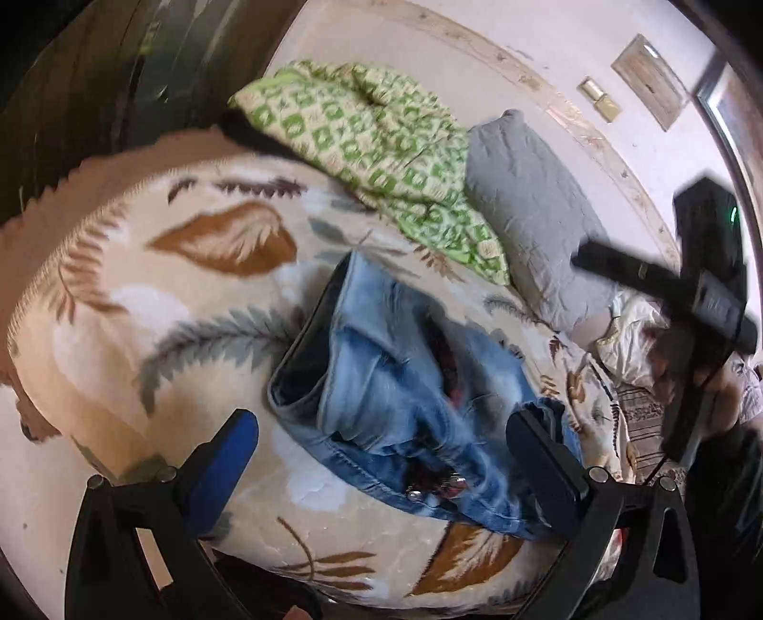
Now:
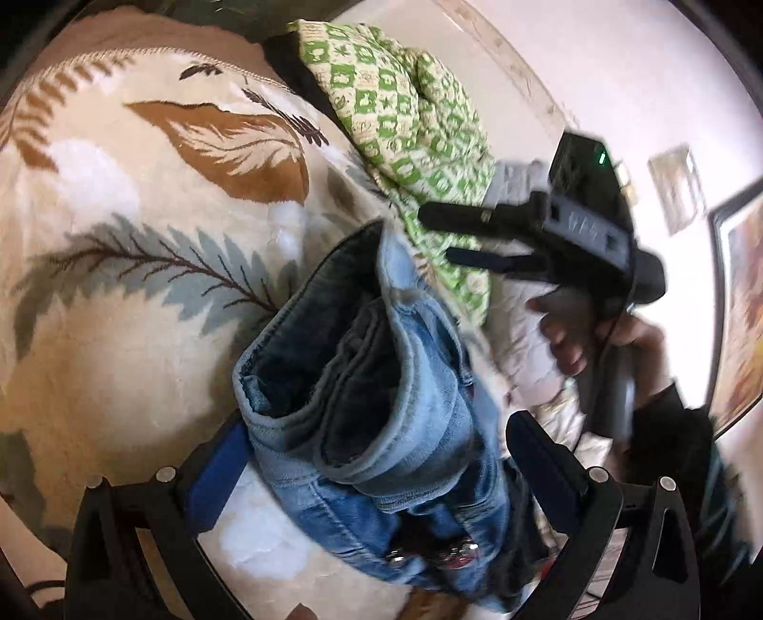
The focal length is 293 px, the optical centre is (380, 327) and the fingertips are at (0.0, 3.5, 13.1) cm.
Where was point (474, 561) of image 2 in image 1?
[465, 491]
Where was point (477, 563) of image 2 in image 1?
[469, 492]
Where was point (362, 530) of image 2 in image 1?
[379, 471]
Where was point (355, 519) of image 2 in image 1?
[370, 463]
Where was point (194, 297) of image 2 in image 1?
[241, 351]
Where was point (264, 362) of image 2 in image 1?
[287, 376]
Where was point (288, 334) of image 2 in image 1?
[301, 354]
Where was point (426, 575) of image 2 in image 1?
[446, 508]
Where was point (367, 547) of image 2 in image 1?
[383, 482]
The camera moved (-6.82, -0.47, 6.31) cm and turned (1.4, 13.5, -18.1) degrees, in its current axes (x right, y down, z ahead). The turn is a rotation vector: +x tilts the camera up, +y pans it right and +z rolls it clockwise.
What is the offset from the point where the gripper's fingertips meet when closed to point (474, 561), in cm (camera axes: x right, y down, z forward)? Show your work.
In image 1: (465, 491)
Lens distortion: too large to triangulate
Estimated depth ≈ 11.4 cm
Right of the camera ≈ 5.1 cm
Down from the camera ≈ 12.6 cm
Offset = (right, down, depth) − fingertips = (5.1, 12.6, 11.4) − (0.0, 3.5, 13.1) = (5.1, 9.1, -1.7) cm
Between the fingers? no
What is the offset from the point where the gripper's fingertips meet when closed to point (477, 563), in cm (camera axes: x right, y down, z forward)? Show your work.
In image 1: (469, 492)
Lens distortion: too large to triangulate
Estimated depth ≈ 11.5 cm
Right of the camera ≈ 5.3 cm
Down from the camera ≈ 12.9 cm
Offset = (right, down, depth) − fingertips = (5.3, 12.9, 11.5) − (0.0, 3.5, 13.1) = (5.3, 9.4, -1.6) cm
Between the fingers? no
